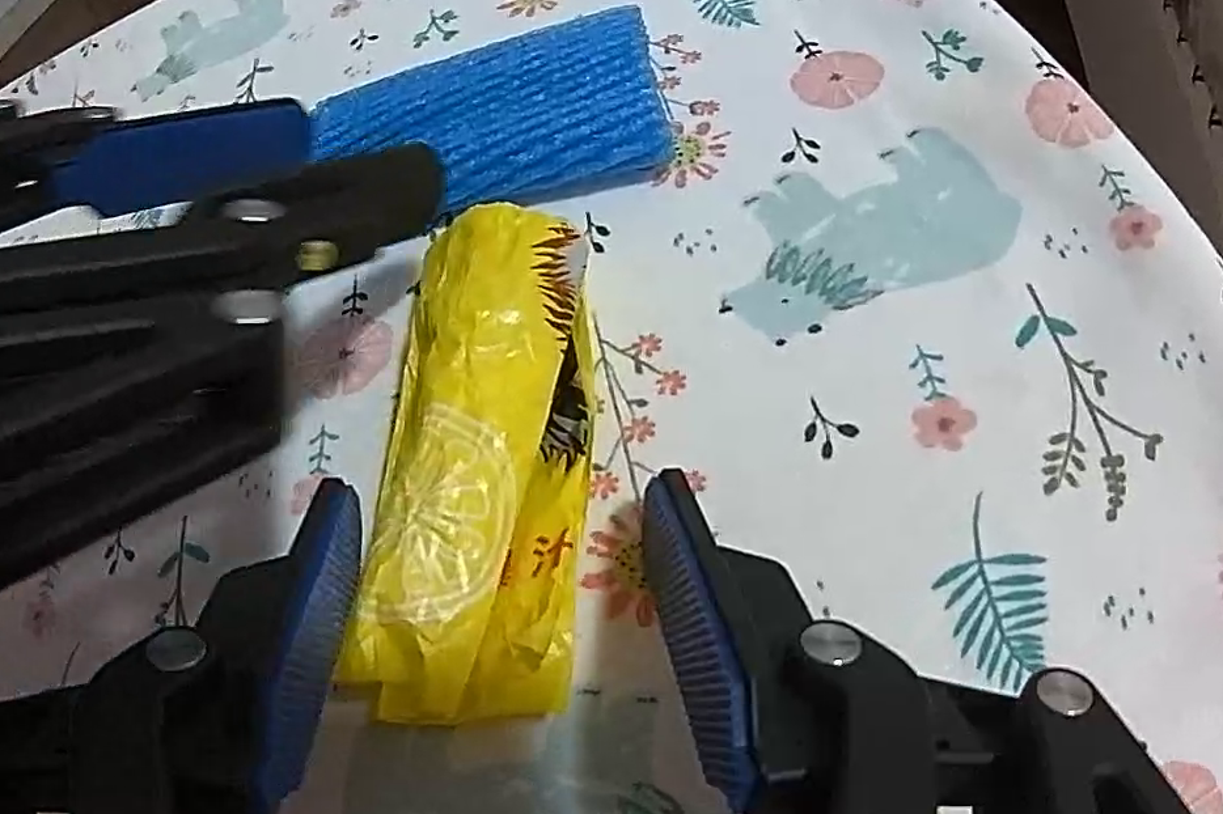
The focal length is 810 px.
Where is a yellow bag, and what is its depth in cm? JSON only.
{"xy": [462, 626], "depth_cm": 10.9}
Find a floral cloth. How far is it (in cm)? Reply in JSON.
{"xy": [936, 347], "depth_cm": 13.0}
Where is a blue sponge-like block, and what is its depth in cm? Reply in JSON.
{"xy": [558, 111], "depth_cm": 17.5}
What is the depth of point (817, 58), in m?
0.181
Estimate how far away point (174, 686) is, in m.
0.069
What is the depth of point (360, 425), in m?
0.159
